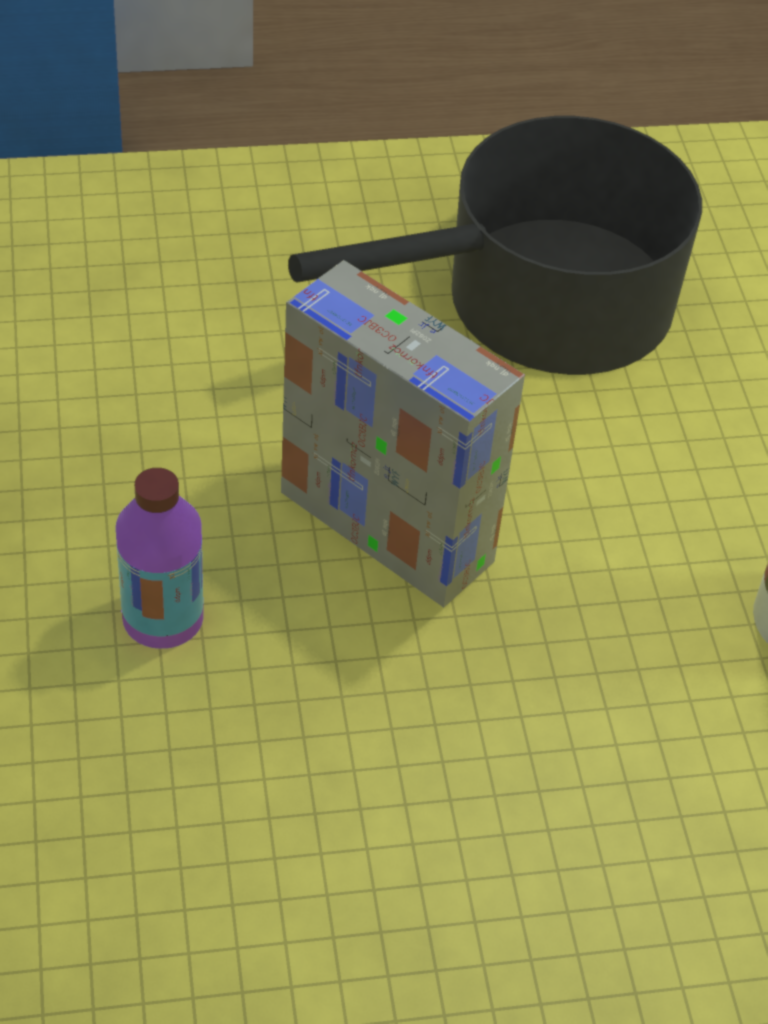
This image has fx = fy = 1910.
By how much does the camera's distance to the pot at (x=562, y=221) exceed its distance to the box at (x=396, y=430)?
0.38 metres
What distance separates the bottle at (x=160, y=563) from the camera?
1.31 metres
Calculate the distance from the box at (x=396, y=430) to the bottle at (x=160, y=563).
0.19 metres
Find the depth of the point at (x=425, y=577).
1.41 metres
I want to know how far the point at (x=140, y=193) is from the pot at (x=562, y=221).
0.38 metres
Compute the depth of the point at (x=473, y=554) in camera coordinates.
1.41 metres
